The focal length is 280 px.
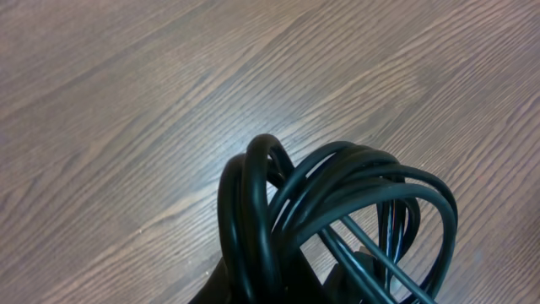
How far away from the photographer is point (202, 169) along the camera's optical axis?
32.7 centimetres

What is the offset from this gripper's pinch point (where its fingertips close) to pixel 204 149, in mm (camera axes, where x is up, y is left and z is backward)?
(38, 79, -238)

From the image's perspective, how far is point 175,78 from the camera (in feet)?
1.168

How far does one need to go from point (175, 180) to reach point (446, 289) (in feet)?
1.094

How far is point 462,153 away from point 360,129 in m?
0.135

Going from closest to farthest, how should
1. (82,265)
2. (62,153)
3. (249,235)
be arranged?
(249,235) < (82,265) < (62,153)

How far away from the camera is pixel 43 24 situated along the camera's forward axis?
0.368m

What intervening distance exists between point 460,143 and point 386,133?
0.099 m

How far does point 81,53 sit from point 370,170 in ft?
1.342

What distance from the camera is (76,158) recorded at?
12.72 inches

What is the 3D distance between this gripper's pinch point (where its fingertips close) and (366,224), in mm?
256

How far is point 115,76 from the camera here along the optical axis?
353 mm

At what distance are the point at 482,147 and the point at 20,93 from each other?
1.943 ft

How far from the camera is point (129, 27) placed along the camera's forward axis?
373 mm

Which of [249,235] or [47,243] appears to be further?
[47,243]

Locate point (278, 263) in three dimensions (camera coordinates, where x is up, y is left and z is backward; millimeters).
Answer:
(-29, -2, -71)

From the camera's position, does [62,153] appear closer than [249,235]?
No

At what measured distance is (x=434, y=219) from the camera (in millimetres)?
325

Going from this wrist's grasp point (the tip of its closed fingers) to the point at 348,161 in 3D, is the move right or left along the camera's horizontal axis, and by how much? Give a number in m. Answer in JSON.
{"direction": "right", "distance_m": 0.028}

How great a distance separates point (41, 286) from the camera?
0.287m

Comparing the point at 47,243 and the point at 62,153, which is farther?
the point at 62,153

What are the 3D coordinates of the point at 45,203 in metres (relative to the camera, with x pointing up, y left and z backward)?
(-0.058, 0.255, -0.308)

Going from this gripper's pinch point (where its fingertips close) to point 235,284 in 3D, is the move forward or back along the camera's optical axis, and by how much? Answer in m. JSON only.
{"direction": "back", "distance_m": 0.032}

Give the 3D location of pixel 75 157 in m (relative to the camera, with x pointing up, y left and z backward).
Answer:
(-0.006, 0.232, -0.323)

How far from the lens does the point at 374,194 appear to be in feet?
0.314

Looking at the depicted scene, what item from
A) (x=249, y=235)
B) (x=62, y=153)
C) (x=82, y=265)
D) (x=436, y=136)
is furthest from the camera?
(x=436, y=136)

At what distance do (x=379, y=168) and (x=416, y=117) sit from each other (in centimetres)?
29.9
